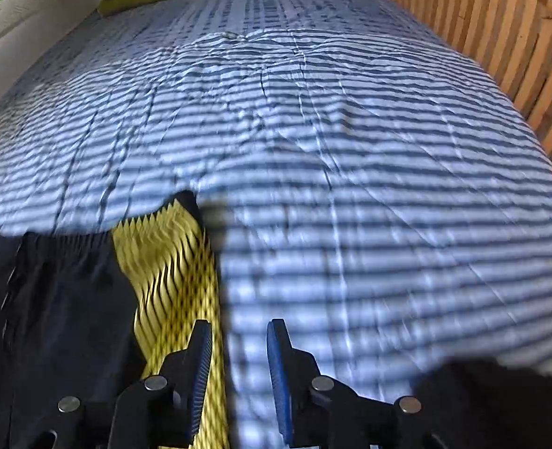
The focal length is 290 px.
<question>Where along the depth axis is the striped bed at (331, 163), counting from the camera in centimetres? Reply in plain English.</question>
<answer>I'd estimate 28.3 centimeters.</answer>
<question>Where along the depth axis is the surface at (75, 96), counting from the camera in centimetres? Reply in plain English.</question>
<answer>I'd estimate 42.7 centimeters.</answer>
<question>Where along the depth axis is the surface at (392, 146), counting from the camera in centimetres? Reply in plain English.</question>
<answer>I'd estimate 30.1 centimeters.</answer>
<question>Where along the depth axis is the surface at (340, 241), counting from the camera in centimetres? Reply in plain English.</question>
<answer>I'd estimate 23.5 centimeters.</answer>
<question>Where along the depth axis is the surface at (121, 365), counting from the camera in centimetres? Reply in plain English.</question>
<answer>I'd estimate 17.9 centimeters.</answer>
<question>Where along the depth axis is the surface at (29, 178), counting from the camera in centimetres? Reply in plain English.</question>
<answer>I'd estimate 31.6 centimeters.</answer>
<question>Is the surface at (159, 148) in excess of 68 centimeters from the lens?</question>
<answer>No</answer>
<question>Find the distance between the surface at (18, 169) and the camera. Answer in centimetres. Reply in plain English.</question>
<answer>It's about 33.3 centimeters away.</answer>
